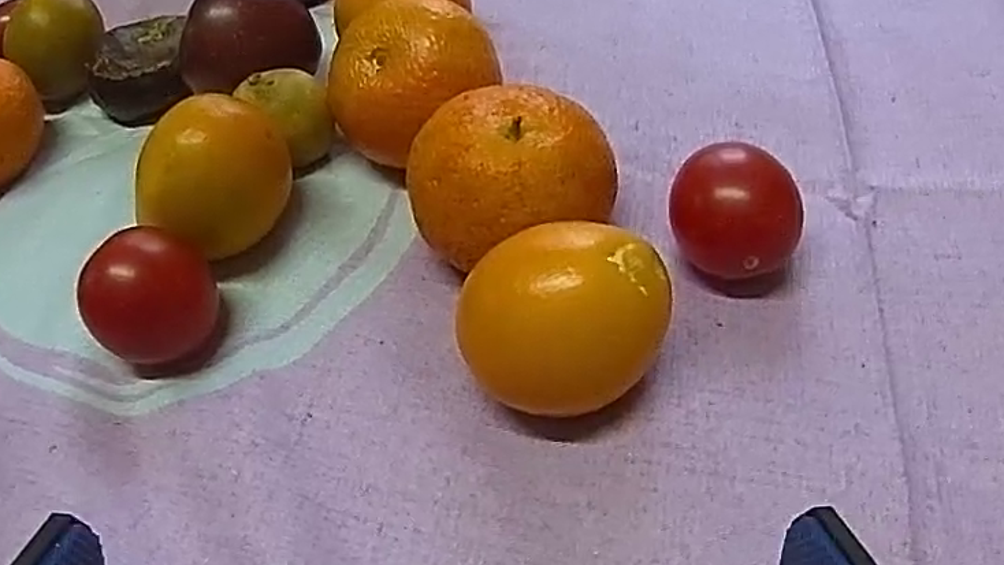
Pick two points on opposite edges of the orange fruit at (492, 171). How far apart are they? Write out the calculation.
Real span ~ 4.3 cm
Opposite edges: (409, 202), (602, 132)
Apparent span = sqrt((602 - 409)**2 + (202 - 132)**2) = 205 px
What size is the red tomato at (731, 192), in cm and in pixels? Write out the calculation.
Real span ~ 2.8 cm
Opposite edges: (719, 144), (752, 277)
Apparent span = sqrt((752 - 719)**2 + (277 - 144)**2) = 137 px
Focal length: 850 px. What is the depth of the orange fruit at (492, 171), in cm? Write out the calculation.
Distance from the camera = focal length * real span / apparent span = 850 * 4.3 / 205 = 17.8 cm
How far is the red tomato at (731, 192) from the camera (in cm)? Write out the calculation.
Distance from the camera = focal length * real span / apparent span = 850 * 2.8 / 137 = 17.4 cm
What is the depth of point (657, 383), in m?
0.16
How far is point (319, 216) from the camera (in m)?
0.21
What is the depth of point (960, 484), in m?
0.13
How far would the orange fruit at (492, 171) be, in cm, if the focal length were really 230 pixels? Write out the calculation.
Distance from the camera = focal length * real span / apparent span = 230 * 4.3 / 205 = 4.8 cm
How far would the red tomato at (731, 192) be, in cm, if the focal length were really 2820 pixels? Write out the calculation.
Distance from the camera = focal length * real span / apparent span = 2820 * 2.8 / 137 = 57.6 cm
